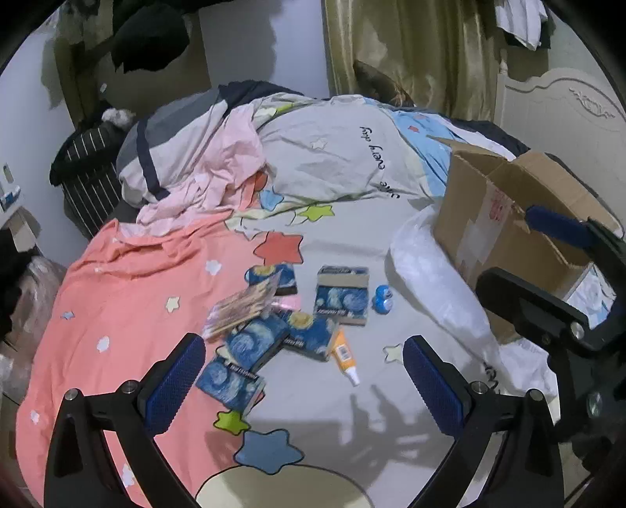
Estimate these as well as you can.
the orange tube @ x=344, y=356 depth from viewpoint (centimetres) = 25
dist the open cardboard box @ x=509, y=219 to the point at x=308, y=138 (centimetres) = 40
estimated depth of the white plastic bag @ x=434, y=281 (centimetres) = 28
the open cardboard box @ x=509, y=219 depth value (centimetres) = 19
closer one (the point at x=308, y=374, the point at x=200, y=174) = point at x=308, y=374
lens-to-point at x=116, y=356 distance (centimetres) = 26
